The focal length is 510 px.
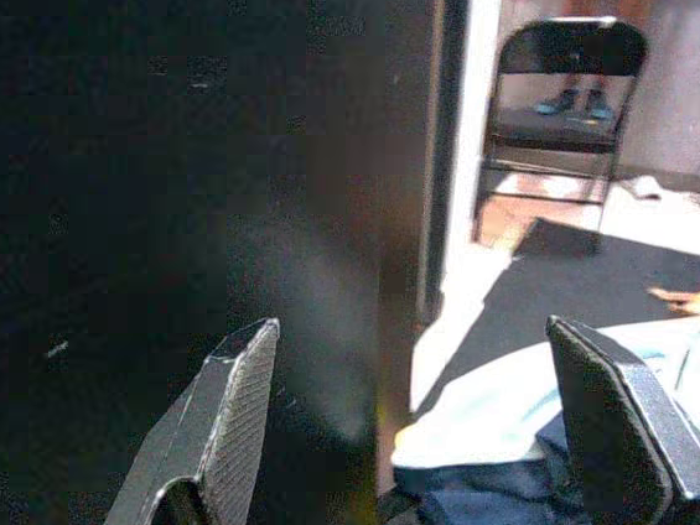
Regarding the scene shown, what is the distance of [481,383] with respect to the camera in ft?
1.231

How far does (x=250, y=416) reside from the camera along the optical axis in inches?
3.60

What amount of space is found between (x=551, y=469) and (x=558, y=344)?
0.256 metres

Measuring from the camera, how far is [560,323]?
0.355 ft

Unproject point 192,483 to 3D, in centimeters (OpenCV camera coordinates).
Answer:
(-2.1, 3.0, 6.8)

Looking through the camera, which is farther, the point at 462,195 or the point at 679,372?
the point at 462,195

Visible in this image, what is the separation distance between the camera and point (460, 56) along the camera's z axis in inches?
39.91

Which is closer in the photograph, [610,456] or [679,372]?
[610,456]

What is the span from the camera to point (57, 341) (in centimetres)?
15.9

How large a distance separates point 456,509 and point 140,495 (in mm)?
323

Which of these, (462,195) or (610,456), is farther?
(462,195)

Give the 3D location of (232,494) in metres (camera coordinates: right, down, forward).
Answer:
(-0.019, 0.037, 0.080)

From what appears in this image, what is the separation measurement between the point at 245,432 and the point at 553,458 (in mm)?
291

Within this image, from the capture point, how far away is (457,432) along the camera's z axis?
14.82 inches

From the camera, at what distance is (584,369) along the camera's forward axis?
0.305 ft

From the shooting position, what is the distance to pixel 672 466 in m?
0.067

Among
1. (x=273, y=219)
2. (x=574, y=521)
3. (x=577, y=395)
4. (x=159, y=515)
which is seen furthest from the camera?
(x=574, y=521)

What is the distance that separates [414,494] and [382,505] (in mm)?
32

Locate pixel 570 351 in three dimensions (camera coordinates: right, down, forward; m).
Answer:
(0.044, 0.018, 0.100)

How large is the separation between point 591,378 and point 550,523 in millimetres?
286

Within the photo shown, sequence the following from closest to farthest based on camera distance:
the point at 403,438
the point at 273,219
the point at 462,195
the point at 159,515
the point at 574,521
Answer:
the point at 159,515
the point at 273,219
the point at 574,521
the point at 403,438
the point at 462,195

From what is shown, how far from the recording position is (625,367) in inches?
3.33
